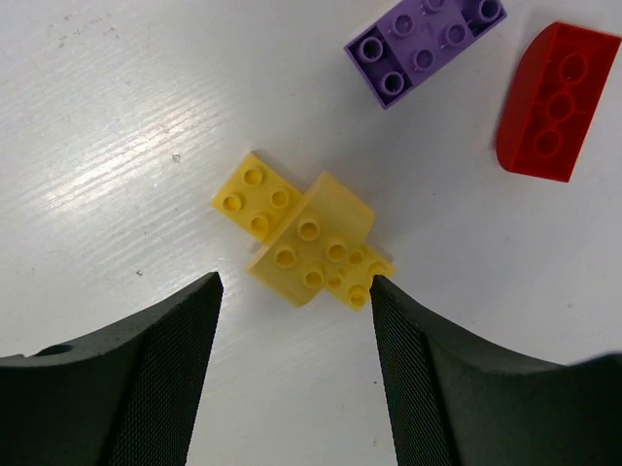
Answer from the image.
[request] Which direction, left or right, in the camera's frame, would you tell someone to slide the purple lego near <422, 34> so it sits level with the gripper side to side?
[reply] Left
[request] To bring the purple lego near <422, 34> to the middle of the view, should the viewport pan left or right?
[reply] Right
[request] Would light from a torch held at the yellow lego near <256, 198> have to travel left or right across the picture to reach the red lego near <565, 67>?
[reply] Right
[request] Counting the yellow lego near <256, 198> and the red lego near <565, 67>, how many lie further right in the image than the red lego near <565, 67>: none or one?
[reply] None
